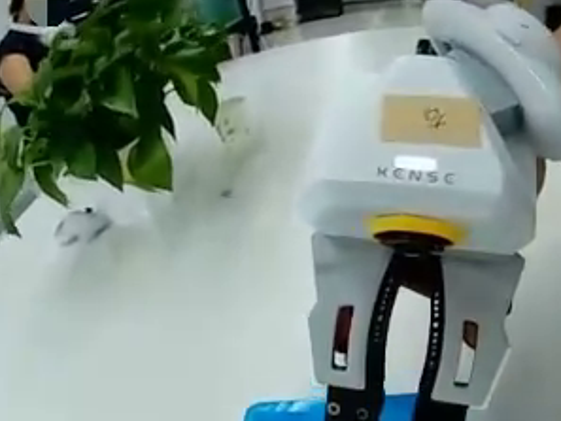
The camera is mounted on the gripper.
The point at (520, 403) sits 21.3 cm from the camera.
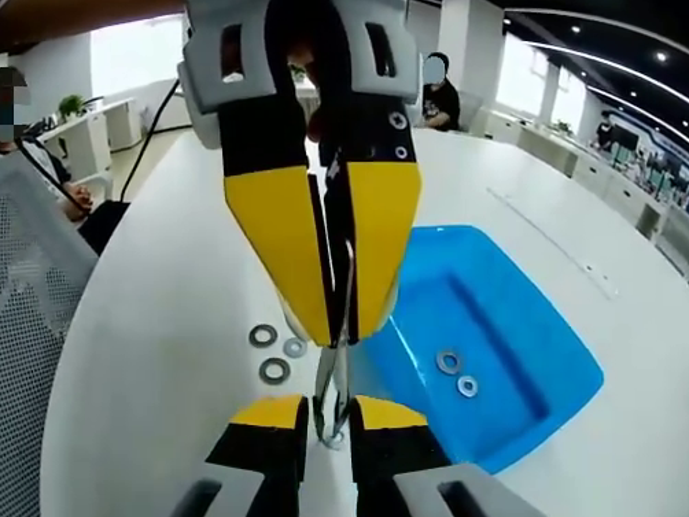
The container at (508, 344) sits 18.9 cm from the camera.
